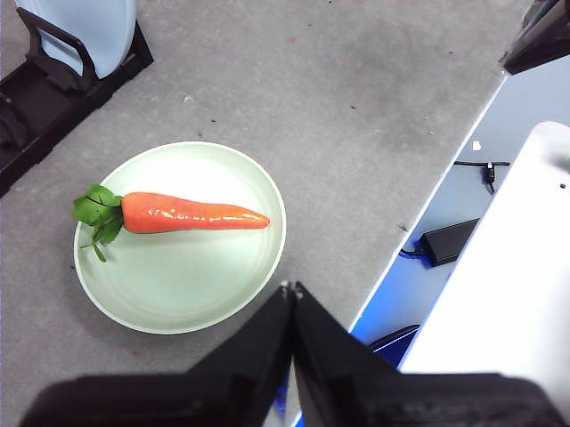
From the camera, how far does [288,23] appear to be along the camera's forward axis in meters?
0.538

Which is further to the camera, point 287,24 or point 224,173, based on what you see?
point 287,24

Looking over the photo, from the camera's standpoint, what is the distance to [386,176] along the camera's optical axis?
0.433 meters

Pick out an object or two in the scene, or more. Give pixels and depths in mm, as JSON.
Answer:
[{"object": "carrot", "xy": [191, 214], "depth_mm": 391}, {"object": "plate", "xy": [179, 241], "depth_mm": 403}]

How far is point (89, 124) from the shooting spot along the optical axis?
47.2cm

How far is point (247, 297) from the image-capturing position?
1.206 feet

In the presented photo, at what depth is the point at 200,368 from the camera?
0.264ft

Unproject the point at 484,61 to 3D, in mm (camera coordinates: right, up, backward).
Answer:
(238, 188, -500)

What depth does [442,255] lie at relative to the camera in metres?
1.105

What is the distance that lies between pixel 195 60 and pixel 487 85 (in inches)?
14.08

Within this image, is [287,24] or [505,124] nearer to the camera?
[287,24]

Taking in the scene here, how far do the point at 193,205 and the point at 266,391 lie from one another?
1.080 feet

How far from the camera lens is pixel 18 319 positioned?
0.375m

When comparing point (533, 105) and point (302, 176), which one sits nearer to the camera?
point (302, 176)

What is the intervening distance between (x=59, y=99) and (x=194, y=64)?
165mm

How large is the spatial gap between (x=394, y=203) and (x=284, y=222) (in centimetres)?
11.8

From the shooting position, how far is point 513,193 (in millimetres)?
409

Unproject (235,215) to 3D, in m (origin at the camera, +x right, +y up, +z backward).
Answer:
(-0.055, -0.002, -0.396)
